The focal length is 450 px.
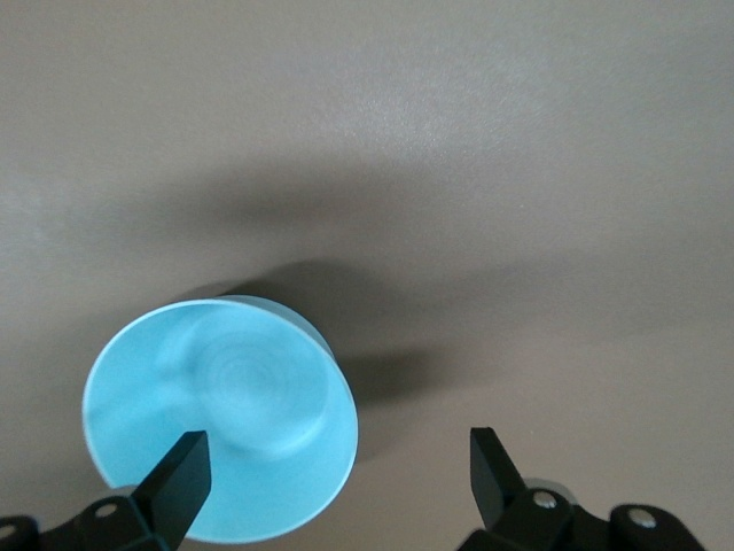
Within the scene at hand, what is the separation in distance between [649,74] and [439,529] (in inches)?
10.31

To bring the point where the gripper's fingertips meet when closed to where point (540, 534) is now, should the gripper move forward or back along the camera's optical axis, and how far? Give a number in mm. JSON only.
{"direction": "back", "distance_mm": 71}

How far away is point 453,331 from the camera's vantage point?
8.99 inches

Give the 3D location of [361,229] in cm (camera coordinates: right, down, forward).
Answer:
(-0.4, -2.3, 21.4)

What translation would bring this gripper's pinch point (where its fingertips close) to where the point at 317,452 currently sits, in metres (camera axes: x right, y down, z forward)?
(-0.017, 0.031, 0.065)

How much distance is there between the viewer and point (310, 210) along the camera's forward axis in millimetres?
212

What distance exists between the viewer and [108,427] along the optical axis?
20.1cm

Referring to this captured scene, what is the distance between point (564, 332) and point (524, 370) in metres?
0.03

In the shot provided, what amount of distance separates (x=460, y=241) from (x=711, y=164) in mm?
123

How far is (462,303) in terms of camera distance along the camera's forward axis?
0.22 m

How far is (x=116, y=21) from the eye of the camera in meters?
0.19

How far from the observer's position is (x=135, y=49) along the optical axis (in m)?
0.19

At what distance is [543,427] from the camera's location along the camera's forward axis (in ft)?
0.80

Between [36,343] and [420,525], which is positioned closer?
[36,343]

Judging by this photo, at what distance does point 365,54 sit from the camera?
0.638ft

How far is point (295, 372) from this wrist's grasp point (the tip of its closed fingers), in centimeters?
7.5

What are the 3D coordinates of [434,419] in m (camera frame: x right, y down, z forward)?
(0.035, 0.077, 0.241)

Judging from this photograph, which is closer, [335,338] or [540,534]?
[540,534]

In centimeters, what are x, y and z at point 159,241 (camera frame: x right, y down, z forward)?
(-10.2, -1.7, 21.5)

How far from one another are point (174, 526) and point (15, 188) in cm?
18.0

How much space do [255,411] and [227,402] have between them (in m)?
0.01

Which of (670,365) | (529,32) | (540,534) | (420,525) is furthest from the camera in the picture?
(420,525)

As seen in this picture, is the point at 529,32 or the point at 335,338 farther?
the point at 335,338

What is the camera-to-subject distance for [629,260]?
0.22 meters

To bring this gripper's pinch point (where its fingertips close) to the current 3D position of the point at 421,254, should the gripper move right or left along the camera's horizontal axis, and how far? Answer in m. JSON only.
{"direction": "right", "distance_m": 0.036}

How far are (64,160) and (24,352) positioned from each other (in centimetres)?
10.4

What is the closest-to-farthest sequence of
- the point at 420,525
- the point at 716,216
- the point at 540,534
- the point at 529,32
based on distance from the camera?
the point at 540,534, the point at 529,32, the point at 716,216, the point at 420,525
